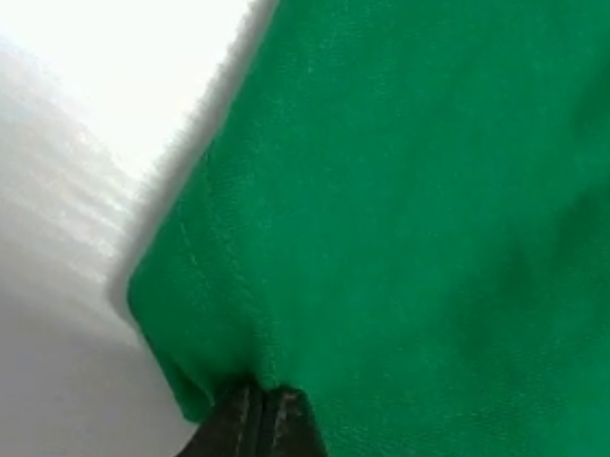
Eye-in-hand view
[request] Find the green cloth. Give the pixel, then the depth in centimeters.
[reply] 556,171, 15.8 cm
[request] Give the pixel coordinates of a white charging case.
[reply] I don't see the white charging case anywhere in the frame.
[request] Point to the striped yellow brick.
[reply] The camera can't see the striped yellow brick from here.
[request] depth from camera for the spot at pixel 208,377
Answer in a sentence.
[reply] In camera coordinates, the spot at pixel 208,377 has a depth of 14.4 cm.
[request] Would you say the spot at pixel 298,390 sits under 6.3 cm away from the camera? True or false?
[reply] false
